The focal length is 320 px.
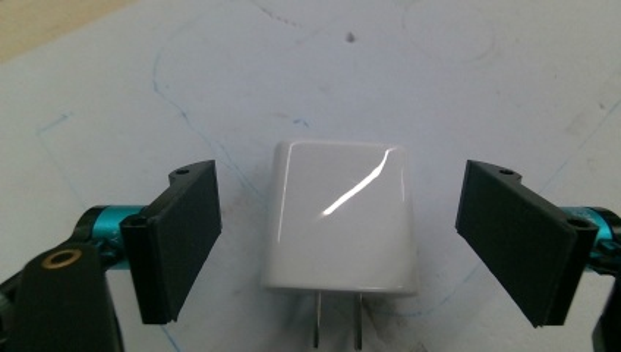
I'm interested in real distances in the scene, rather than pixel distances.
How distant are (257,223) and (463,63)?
0.13 meters

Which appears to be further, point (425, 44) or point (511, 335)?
point (425, 44)

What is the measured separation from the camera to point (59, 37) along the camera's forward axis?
15.8 cm

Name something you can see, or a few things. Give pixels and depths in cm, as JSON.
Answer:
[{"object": "small white plug adapter", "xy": [340, 216], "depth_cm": 9.8}]

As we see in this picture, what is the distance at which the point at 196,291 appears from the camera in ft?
0.37

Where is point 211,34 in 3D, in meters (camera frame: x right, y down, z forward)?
(-0.051, -0.073, 0.163)

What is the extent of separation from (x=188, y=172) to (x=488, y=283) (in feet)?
0.37

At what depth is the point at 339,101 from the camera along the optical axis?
14.9 centimetres

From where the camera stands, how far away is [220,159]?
0.442 feet

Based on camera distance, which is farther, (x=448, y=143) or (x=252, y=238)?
(x=448, y=143)

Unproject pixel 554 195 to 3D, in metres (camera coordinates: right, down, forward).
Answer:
(0.104, 0.008, 0.134)

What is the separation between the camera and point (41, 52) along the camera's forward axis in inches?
6.07

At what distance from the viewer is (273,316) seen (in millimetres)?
111

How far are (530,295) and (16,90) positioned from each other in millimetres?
210

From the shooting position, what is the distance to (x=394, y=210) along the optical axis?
0.326ft

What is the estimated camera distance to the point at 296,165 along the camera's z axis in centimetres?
10.5

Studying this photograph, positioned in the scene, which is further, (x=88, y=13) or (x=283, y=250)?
(x=88, y=13)
